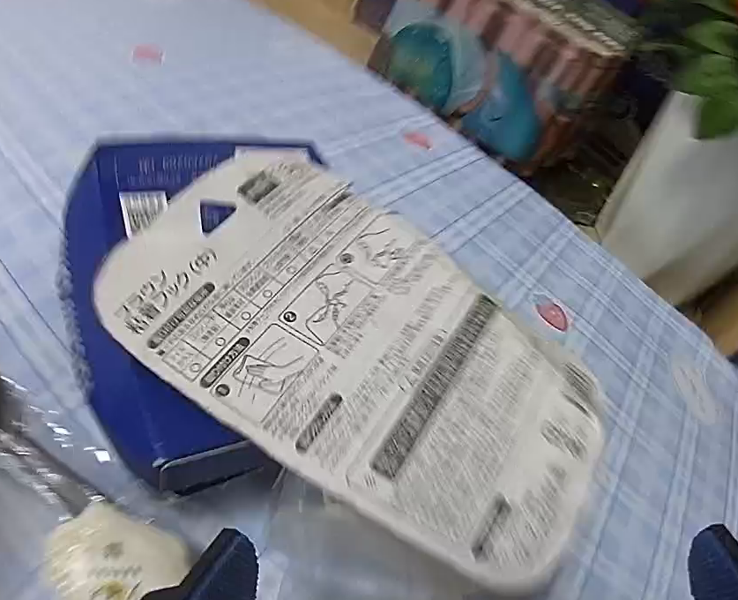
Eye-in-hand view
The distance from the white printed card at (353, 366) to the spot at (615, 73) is 44 cm.
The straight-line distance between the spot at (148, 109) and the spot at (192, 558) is 27 cm.
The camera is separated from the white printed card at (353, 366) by 16 cm.
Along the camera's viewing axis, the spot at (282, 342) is 17 cm out.
